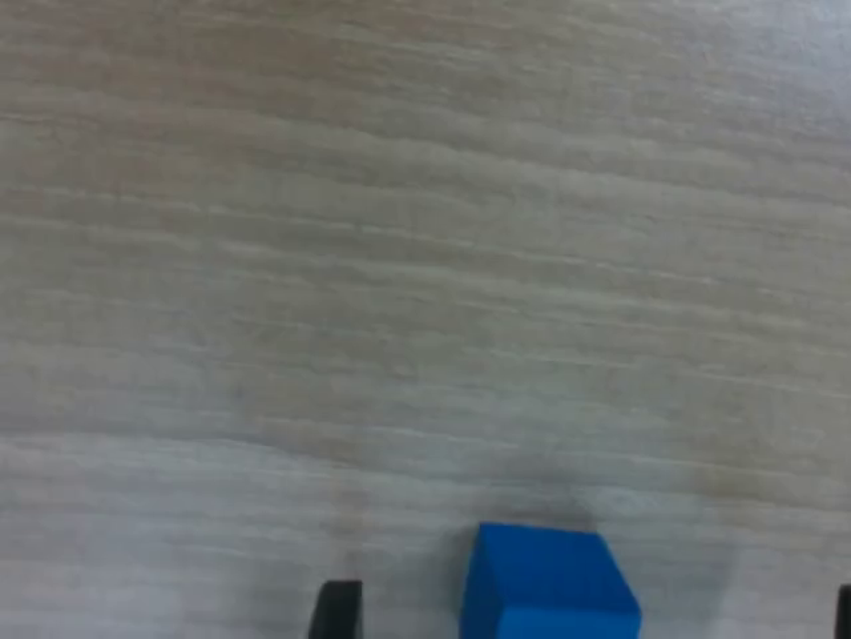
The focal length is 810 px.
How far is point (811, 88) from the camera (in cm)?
13.7
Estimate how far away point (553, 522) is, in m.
0.162
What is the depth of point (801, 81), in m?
0.136
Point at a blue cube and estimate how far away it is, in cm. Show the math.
Location: (539, 582)
Endpoints: (467, 581), (624, 581)
Size in the image = 624 - 467 = 157 px
True size ≈ 3.0 cm
Depth = focal length · true size / size in the image = 810 · 3.0 / 157 = 15.5 cm
